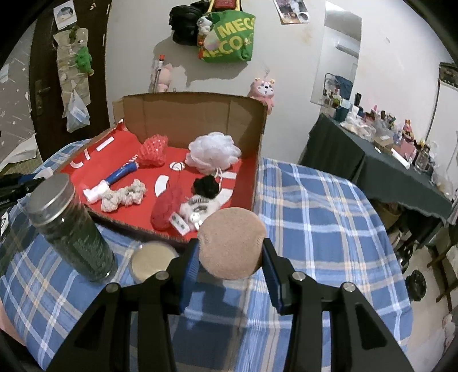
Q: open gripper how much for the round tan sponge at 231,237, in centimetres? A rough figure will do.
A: I'd estimate 4 cm.
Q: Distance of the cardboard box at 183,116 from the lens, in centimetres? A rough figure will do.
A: 35 cm, roughly.
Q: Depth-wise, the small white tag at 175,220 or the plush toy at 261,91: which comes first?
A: Should be the small white tag.
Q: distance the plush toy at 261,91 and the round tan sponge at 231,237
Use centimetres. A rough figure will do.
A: 110 cm or so.
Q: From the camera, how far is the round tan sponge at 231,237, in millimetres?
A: Depth: 114 mm.
